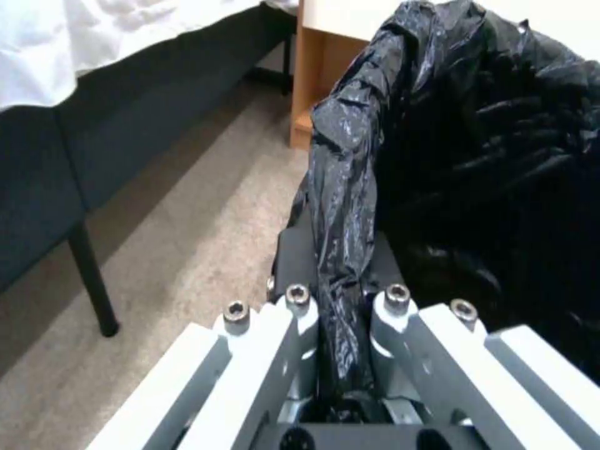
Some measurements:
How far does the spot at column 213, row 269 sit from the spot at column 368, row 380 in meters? The 3D distance between the spot at column 368, row 380 and the spot at column 213, row 269 comes to 0.577 m.
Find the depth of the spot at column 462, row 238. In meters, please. The image puts the spot at column 462, row 238 at a depth of 0.210 m.
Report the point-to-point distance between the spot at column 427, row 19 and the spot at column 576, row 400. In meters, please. A straight line from the spot at column 427, row 19 to the spot at column 576, row 400 would be 0.136 m long.
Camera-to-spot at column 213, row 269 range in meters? The depth at the spot at column 213, row 269 is 0.627 m.
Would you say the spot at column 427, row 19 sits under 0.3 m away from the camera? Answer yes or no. Yes
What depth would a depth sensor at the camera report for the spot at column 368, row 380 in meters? Relative to the camera, the spot at column 368, row 380 sits at a depth of 0.087 m.
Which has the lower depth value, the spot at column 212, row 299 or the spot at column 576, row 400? Between the spot at column 212, row 299 and the spot at column 576, row 400, the one more in the foreground is the spot at column 576, row 400.
